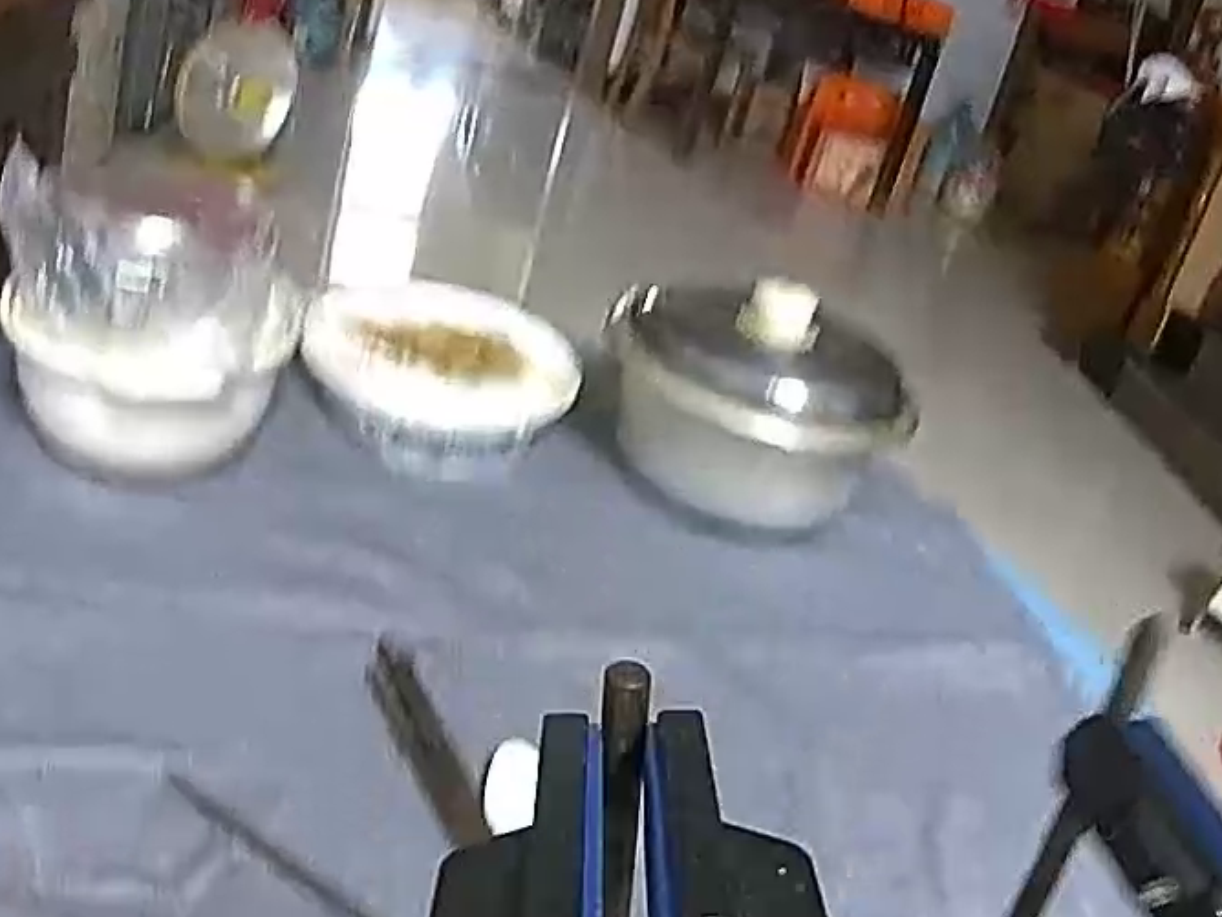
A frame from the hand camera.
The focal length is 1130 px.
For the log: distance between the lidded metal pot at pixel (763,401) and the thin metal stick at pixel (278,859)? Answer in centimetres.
39.9 cm
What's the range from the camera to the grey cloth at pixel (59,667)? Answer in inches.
18.2 in
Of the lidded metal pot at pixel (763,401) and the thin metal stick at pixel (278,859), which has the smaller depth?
the thin metal stick
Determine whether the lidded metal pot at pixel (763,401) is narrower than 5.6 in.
no
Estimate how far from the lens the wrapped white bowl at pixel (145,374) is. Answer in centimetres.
54.9 cm
